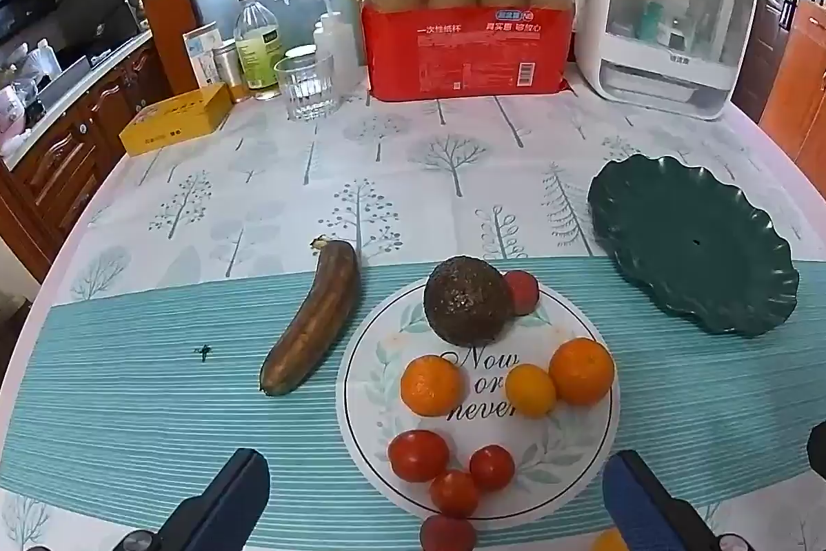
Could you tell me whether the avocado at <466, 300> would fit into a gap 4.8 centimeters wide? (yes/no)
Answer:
no
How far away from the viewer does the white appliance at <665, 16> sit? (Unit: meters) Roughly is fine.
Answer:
Somewhere near 0.40 meters.
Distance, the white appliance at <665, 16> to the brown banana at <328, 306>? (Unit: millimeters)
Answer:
600 millimeters
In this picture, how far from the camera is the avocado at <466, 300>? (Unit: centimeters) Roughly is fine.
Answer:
Around 27 centimeters.
